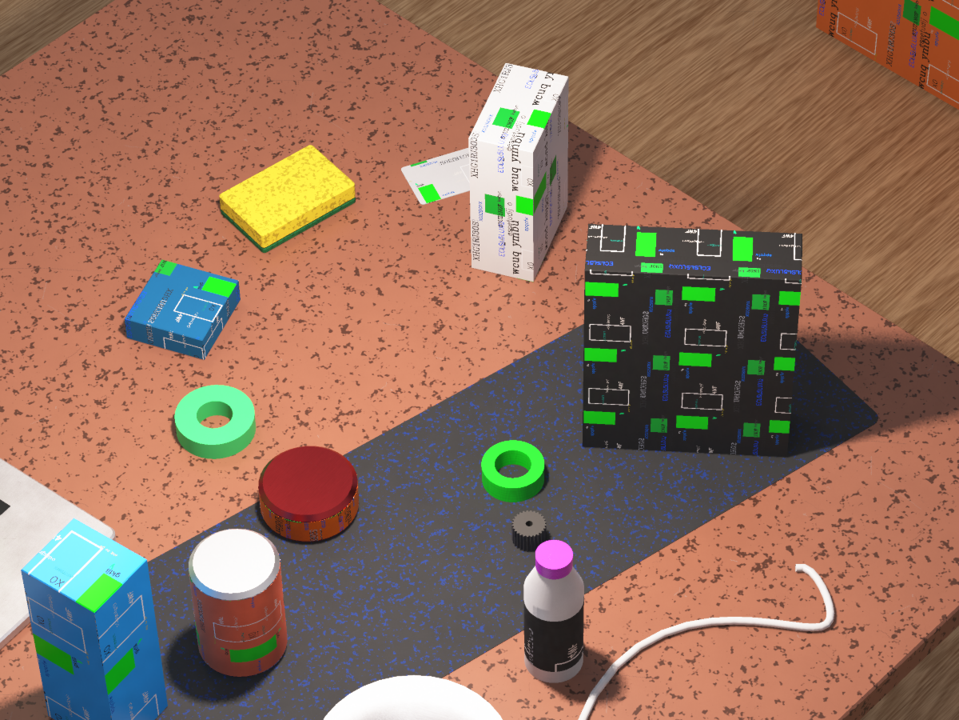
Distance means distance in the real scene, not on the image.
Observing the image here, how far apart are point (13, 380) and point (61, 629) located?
427mm

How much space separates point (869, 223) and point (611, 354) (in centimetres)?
128.6

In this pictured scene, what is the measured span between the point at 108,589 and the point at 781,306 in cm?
61.1

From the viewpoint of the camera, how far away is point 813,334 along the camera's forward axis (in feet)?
9.622

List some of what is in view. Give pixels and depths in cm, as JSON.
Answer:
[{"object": "box", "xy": [182, 309], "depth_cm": 292.9}]

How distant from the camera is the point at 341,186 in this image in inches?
119.45

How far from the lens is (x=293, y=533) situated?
2766 millimetres

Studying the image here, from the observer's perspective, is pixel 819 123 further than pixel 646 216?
Yes

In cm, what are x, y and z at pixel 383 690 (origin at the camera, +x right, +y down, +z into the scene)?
(-7.8, 26.9, 265.2)

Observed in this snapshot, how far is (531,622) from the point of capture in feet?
8.620

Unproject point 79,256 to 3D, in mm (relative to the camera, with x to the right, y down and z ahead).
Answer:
(-370, -96, 3013)

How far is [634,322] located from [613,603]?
9.31 inches

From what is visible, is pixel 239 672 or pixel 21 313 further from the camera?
pixel 21 313

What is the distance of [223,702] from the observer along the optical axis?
266.4 centimetres

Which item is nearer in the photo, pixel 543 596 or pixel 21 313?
pixel 543 596

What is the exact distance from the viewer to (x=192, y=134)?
3.122 metres

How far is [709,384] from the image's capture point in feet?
9.095

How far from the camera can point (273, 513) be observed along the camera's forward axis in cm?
276.1
